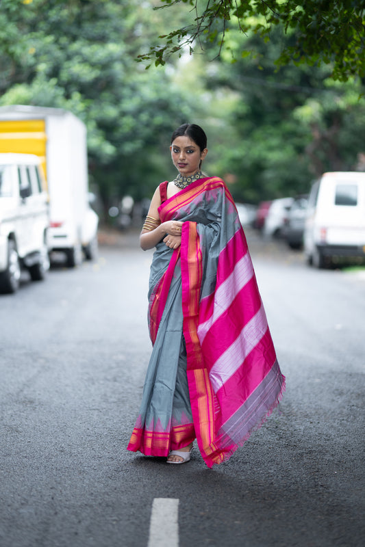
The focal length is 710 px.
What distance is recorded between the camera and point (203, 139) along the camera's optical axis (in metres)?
3.98

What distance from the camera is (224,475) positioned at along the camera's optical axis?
3812 millimetres

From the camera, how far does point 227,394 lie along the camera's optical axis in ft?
12.4

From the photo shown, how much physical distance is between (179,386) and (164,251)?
2.47ft

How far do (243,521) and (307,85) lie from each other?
2024 cm

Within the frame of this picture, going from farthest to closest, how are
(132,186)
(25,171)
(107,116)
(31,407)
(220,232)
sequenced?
(132,186), (107,116), (25,171), (31,407), (220,232)

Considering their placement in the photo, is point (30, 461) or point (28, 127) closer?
point (30, 461)

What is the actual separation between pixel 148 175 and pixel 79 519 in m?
36.9

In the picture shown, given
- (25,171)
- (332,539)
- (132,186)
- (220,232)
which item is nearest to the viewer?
(332,539)

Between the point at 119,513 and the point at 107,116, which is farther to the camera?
the point at 107,116

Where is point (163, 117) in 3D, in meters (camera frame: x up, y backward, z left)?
(5.54, -25.23, 0.68)

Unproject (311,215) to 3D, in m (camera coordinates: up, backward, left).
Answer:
(1.35, -16.64, -3.01)

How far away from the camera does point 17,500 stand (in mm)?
3418

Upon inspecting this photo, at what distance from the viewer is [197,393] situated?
151 inches

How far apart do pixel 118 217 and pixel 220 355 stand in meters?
34.6

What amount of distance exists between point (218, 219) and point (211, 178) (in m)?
0.22

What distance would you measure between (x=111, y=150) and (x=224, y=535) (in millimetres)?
20687

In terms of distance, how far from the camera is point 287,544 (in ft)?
9.78

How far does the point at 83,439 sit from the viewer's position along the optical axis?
14.4ft

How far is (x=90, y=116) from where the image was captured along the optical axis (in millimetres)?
22578

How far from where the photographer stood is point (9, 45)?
1786 centimetres

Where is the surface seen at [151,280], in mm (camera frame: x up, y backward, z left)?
(-40, -3998, 173)

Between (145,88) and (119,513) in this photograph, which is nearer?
(119,513)
